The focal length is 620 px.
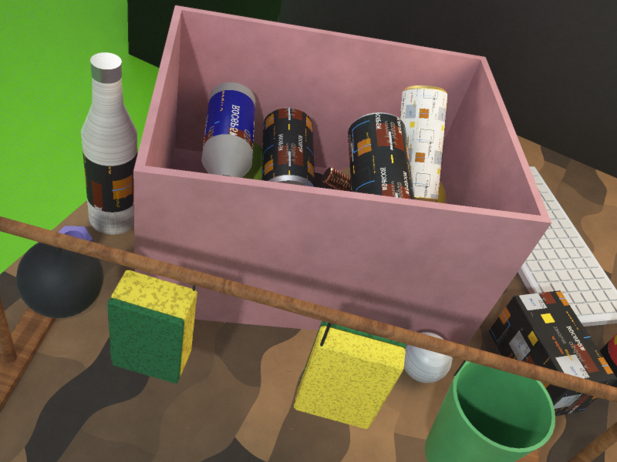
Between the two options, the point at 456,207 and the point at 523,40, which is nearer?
the point at 456,207

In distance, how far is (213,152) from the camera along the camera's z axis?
0.729 meters

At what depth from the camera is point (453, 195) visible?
2.768 feet

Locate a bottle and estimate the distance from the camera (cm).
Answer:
(109, 149), 67.7 cm

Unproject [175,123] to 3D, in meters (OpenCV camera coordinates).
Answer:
(-0.183, -0.148, 0.858)

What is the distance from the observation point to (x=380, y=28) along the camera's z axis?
1090 mm

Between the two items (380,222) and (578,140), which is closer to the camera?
(380,222)

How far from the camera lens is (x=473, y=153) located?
2.610 feet

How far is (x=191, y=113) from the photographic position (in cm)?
85.8

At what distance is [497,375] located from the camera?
0.536m

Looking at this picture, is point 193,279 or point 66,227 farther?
point 66,227

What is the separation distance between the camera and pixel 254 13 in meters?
2.372

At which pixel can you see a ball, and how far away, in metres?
(59,281), 0.478 metres

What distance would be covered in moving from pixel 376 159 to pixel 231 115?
0.669 feet

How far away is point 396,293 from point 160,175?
29.2 centimetres

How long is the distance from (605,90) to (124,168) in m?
0.754

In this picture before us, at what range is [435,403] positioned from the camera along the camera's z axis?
0.702m

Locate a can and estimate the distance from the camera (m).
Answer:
(424, 137), 0.717 m

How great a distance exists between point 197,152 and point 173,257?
0.307 m

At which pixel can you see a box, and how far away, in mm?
[551, 345], 692 mm

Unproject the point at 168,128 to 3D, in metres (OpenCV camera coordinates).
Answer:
(-0.170, -0.125, 0.754)
